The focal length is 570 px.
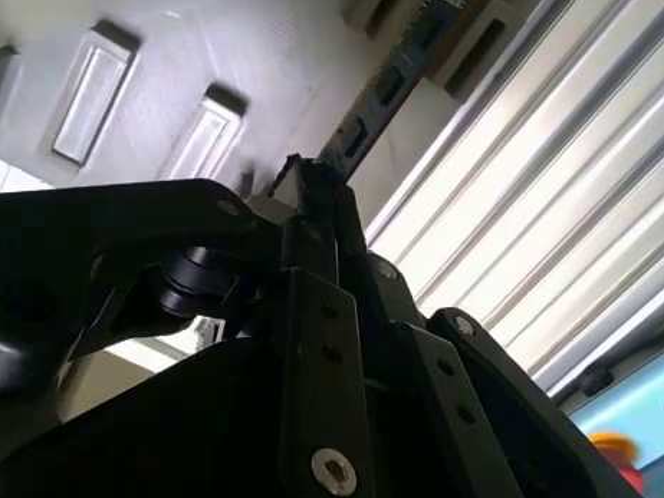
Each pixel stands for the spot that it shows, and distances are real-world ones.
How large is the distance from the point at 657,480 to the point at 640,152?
0.178 metres

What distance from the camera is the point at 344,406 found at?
75mm

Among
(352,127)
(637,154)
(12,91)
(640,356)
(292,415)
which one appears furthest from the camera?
(640,356)

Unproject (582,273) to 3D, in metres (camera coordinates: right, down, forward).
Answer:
(0.119, 0.011, 0.278)

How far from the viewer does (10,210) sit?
7.9 cm

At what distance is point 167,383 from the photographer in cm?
7.5

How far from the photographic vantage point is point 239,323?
111mm

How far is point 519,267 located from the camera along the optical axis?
0.276 m

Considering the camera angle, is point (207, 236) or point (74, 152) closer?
point (207, 236)

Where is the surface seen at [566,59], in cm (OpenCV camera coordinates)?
(9.3, -7.5, 22.7)

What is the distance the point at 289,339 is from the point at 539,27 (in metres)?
0.190

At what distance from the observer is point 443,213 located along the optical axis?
0.849 feet

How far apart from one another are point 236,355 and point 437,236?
0.626ft

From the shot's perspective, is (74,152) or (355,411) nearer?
(355,411)

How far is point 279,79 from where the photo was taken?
217 mm

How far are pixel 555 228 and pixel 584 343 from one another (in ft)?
0.238

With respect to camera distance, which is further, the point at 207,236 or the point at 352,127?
the point at 352,127

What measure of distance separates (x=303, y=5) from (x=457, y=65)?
0.060 meters

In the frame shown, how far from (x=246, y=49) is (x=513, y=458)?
0.170 meters

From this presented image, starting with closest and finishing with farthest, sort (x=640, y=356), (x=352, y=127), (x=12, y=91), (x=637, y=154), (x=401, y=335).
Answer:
(x=401, y=335) < (x=352, y=127) < (x=12, y=91) < (x=637, y=154) < (x=640, y=356)

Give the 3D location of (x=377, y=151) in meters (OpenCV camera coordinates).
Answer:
(0.018, -0.040, 0.234)

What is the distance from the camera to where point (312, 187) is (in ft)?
0.476

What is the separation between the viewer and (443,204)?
257mm
